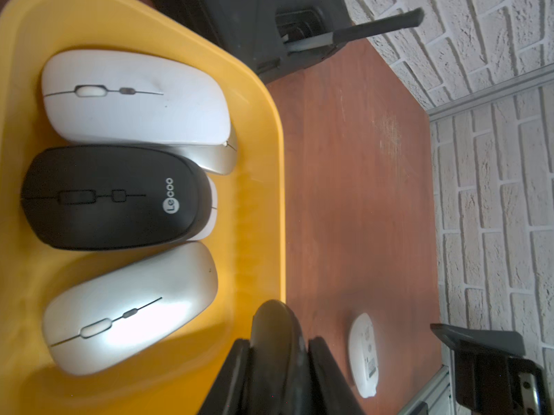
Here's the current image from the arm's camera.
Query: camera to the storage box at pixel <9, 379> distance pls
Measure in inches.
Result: about 4.8 inches
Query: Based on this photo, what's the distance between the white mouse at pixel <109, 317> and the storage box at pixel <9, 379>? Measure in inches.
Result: about 1.9 inches
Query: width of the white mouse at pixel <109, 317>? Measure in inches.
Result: about 2.1 inches
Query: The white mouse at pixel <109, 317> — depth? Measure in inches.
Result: about 5.7 inches
